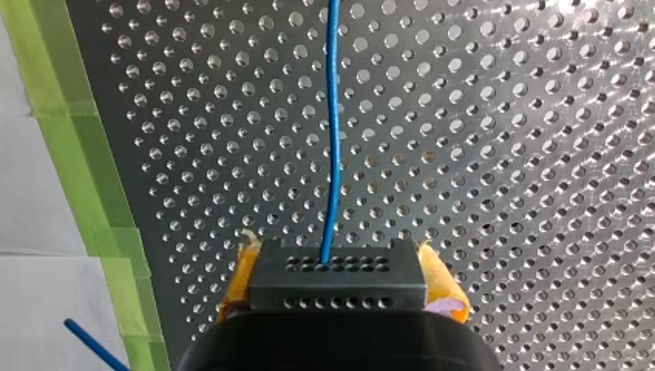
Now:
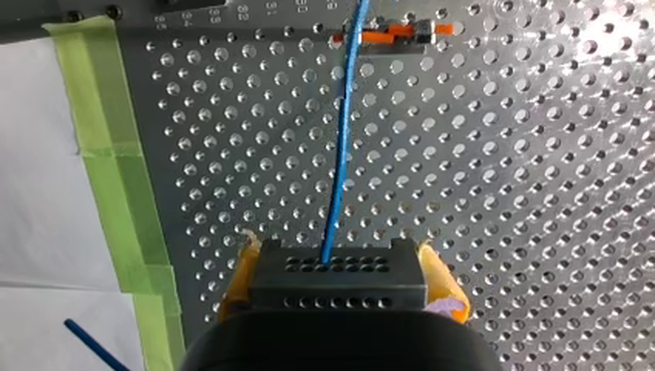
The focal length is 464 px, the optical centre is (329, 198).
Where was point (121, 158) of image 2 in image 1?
[76, 118]
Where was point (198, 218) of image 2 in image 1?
[160, 179]
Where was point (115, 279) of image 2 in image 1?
[81, 242]
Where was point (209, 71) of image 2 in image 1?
[160, 22]
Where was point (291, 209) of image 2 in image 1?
[256, 166]
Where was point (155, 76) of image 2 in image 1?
[105, 29]
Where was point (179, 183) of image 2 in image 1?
[138, 142]
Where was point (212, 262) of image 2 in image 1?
[178, 222]
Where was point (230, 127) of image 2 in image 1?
[187, 81]
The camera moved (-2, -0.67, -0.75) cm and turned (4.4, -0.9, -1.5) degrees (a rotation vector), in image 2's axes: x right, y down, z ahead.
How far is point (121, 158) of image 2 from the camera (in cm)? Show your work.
Match in image 1: (76, 118)
Lens distortion: small
Corrected for the turn = (76, 118) rotated by (-4.4, 0.9, 1.5) degrees = (90, 148)
Shift in x = 90 − 121 = -31 px
Pixels from centre = 90 − 329 = -239 px
Depth = (focal length × move right − pixels from centre × move ahead) / shift = (464 × (-2) − (-239) × (-0.75)) / (-31) = (-928 − 179.25) / (-31) = -1107.25 / (-31) = 35.7 cm
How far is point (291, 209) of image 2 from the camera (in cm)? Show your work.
Match in image 1: (256, 166)
Lens distortion: small
Corrected for the turn = (256, 166) rotated by (-4.4, 0.9, 1.5) degrees = (264, 200)
Shift in x = 264 − 291 = -27 px
Pixels from centre = 264 − 329 = -65 px
Depth = (focal length × move right − pixels from centre × move ahead) / shift = (464 × (-2) − (-65) × (-0.75)) / (-27) = (-928 − 48.75) / (-27) = -976.75 / (-27) = 36.2 cm
